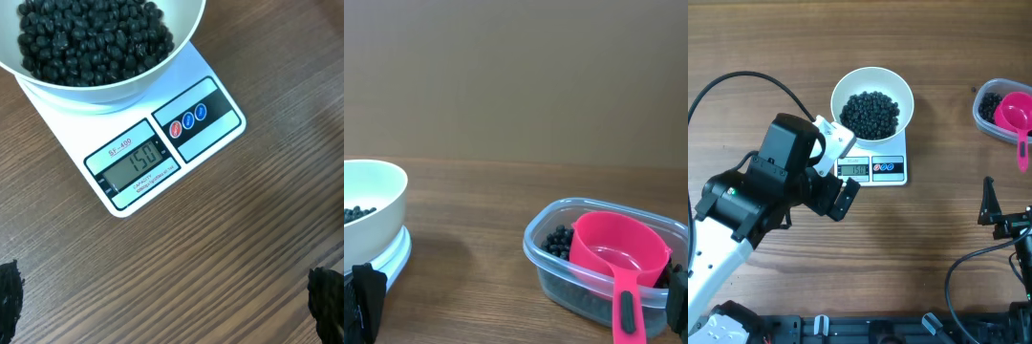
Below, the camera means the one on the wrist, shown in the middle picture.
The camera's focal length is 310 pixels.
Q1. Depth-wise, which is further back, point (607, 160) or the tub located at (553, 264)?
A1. point (607, 160)

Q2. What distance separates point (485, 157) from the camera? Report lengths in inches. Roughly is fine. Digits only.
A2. 26

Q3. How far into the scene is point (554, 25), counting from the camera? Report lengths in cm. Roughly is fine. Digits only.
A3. 52

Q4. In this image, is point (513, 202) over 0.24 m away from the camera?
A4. Yes

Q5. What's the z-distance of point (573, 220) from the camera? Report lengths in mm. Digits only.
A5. 357

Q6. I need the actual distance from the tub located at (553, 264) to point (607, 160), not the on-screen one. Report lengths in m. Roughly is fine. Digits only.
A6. 0.39

